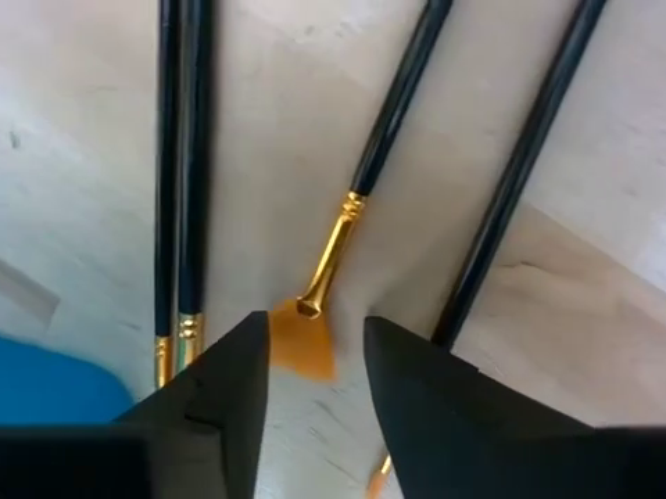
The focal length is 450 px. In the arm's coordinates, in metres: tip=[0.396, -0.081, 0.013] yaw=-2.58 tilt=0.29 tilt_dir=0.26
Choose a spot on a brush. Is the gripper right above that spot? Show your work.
Brush: at (303, 352)
Where the gripper would land: (318, 331)
Offset right in the image ≈ -0.004 m
Offset up in the image ≈ -0.006 m
Image right, in the arm's axes = (cos(yaw), sin(yaw)) = (cos(-2.58), sin(-2.58)) = (-0.846, -0.533)
Image up, in the arm's axes = (-sin(yaw), cos(yaw)) = (0.533, -0.846)
Move = offset right × image right + offset up × image up = -0.004 × (-0.846, -0.533) + (-0.006) × (0.533, -0.846) = (0.000, 0.007) m
Goal = tip + move = (0.396, -0.081) + (0.000, 0.007) = (0.396, -0.074) m
Distance to move = √(0.000² + 0.007²) = 0.007 m
Lined up (within 0.02 m)? 0.007 < 0.02, so yes
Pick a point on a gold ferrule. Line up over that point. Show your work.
Gold ferrule: at (311, 302)
Where the gripper would land: (318, 331)
Offset right in the image ≈ -0.002 m
Offset up in the image ≈ 0.008 m
Image right, in the arm's axes = (cos(yaw), sin(yaw)) = (cos(-2.58), sin(-2.58)) = (-0.846, -0.533)
Image up, in the arm's axes = (-sin(yaw), cos(yaw)) = (0.533, -0.846)
Move = offset right × image right + offset up × image up = -0.002 × (-0.846, -0.533) + 0.008 × (0.533, -0.846) = (0.006, -0.006) m
Goal = tip + move = (0.396, -0.081) + (0.006, -0.006) = (0.402, -0.087) m
Distance to move = √(0.006² + (-0.006)²) = 0.008 m
Lined up already (within 0.02 m)? 0.008 < 0.02, so yes
